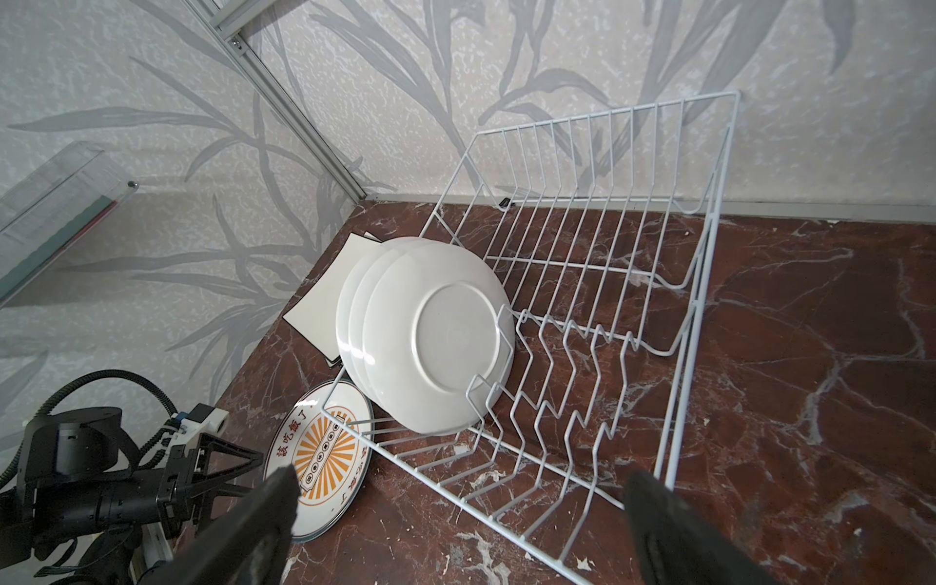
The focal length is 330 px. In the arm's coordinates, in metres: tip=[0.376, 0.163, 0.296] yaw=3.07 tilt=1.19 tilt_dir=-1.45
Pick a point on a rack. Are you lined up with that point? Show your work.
Rack: at (607, 303)
Going straight down, the gripper lands at: (592, 544)
Offset right in the image ≈ 0.077 m
Offset up in the image ≈ 0.224 m
Image right, in the arm's axes = (cos(yaw), sin(yaw)) = (cos(3.07), sin(3.07)) = (-0.997, 0.072)
Image up, in the arm's axes = (-sin(yaw), cos(yaw)) = (-0.072, -0.997)
Move = offset right * image right + offset up * image up = 0.077 * (-0.997, 0.072) + 0.224 * (-0.072, -0.997) = (-0.093, -0.218) m
Goal = tip + move = (0.376, 0.163) + (-0.093, -0.218) = (0.283, -0.055) m
Distance to move = sqrt((-0.093)^2 + (-0.218)^2) = 0.237 m
Lined up (within 0.02 m)? 0.237 >= 0.02, so no
